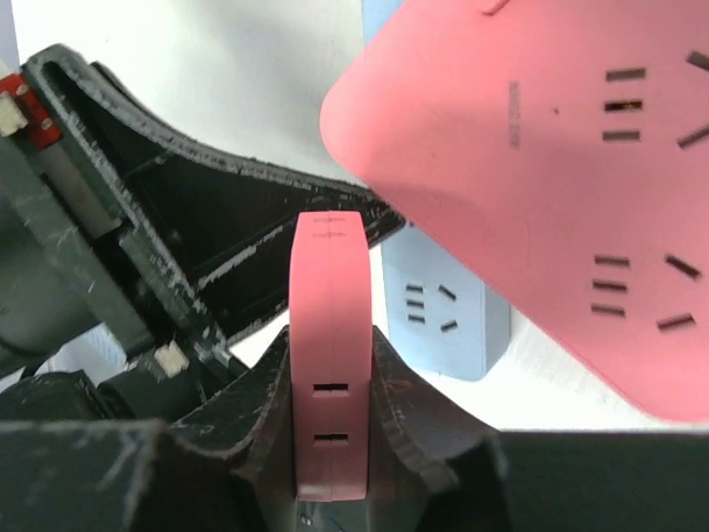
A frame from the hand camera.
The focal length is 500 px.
[request] what depth is the spot at (621, 160) at
A rough figure will do.
[reply] Somewhere near 11 centimetres.
[request] For the log: distance between the spot at (168, 272) and the spot at (642, 172)? A rough figure will do.
[reply] I get 12 centimetres.
[request] Which object lies further away from the lens, the spot at (642, 172) or the spot at (495, 409)?
[reply] Looks like the spot at (495, 409).
